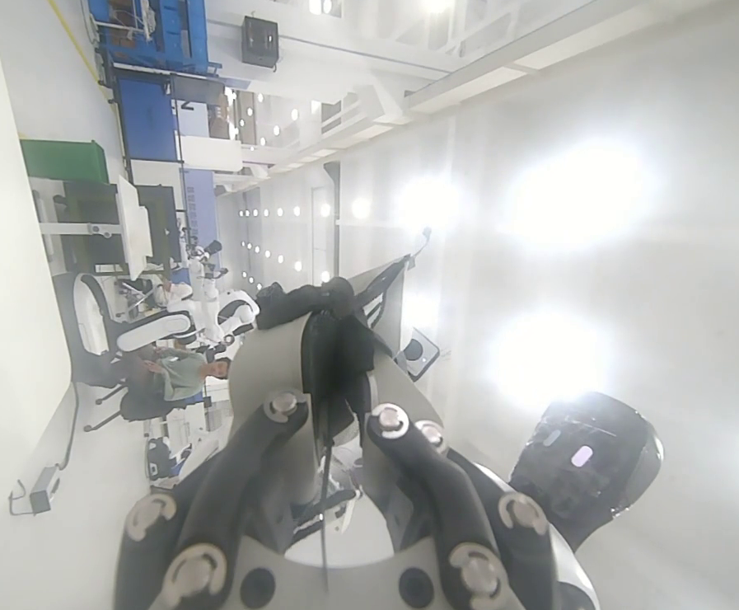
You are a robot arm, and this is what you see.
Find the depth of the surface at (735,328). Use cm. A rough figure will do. Depth: 358 centimetres.
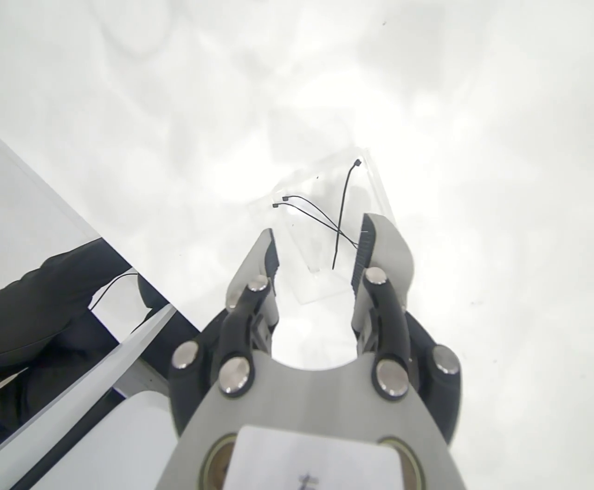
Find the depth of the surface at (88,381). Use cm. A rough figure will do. Depth: 28 centimetres.
